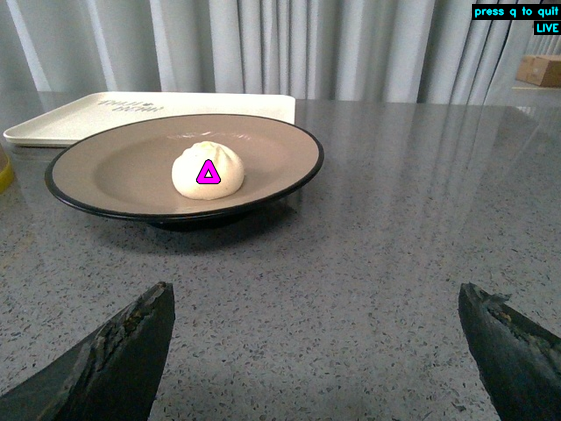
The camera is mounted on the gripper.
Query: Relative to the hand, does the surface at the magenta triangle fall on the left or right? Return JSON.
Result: {"estimate": "left"}
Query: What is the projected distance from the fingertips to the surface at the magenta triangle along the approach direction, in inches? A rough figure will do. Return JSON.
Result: {"estimate_in": 7}
